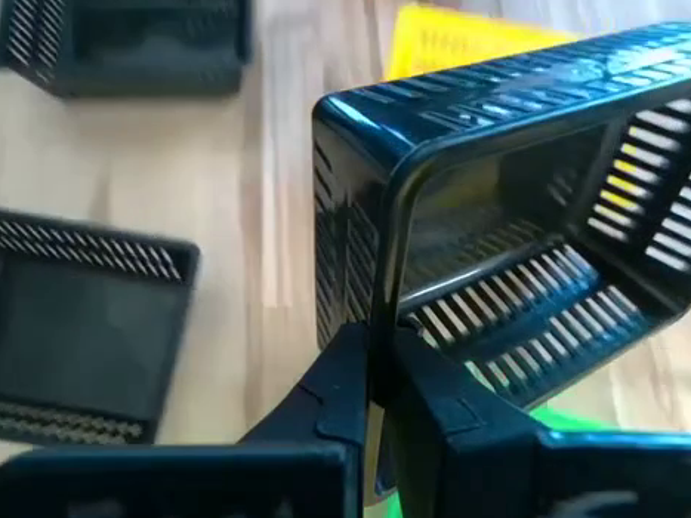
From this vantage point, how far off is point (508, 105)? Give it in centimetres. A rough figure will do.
~9 centimetres.

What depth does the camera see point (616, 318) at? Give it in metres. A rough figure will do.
~0.18 metres.

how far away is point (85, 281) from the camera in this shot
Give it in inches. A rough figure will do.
~12 inches.

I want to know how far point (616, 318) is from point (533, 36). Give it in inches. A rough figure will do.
~8 inches.

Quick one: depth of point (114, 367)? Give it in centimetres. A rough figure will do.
~28 centimetres.

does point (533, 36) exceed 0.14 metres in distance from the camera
Yes.

